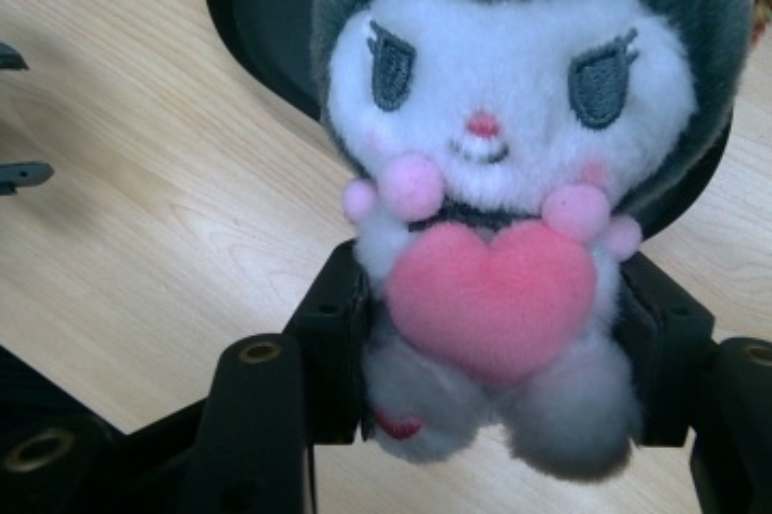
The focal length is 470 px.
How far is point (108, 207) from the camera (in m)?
0.292
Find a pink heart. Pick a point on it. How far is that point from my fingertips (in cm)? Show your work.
Where the fingertips would meet: at (481, 283), depth ≈ 11.2 cm
Pink heart: at (491, 304), depth ≈ 7.1 cm
Ahead = object depth − fingertip depth = 7.1 − 11.2 = -4.1 cm
Right of the fingertips ≈ -0.2 cm
Down from the fingertips ≈ 0.1 cm
Straight-line distance = √(ahead² + right² + down²) = √((-4.1)² + (-0.2)² + 0.1²) = 4.1 cm
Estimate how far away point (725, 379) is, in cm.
6.4
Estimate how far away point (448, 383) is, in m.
0.077
